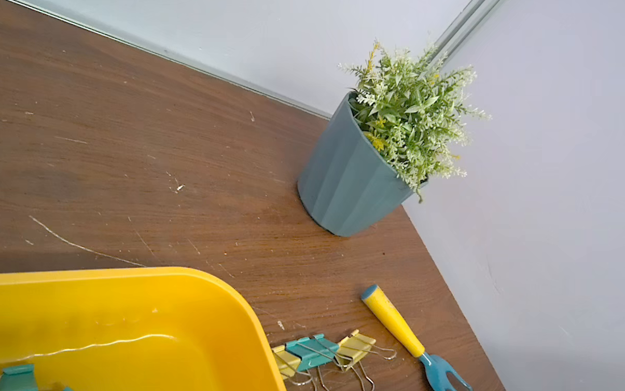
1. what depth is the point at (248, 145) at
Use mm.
465 millimetres
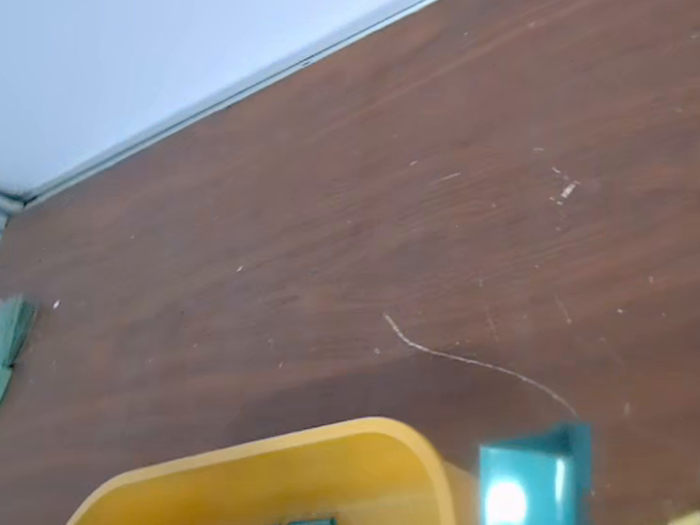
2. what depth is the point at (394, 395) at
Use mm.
354 millimetres
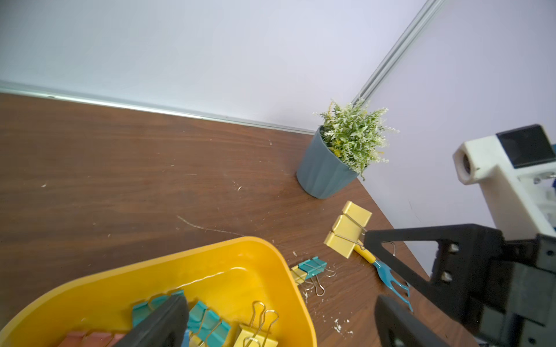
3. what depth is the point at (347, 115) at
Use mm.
374 millimetres
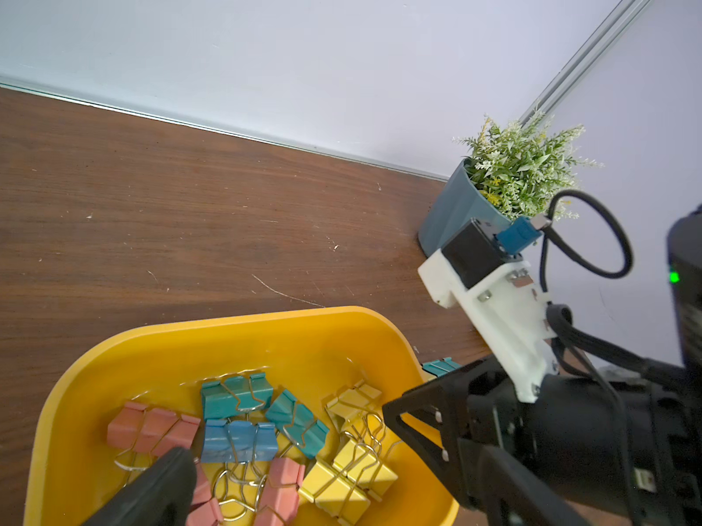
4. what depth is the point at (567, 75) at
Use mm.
621 millimetres
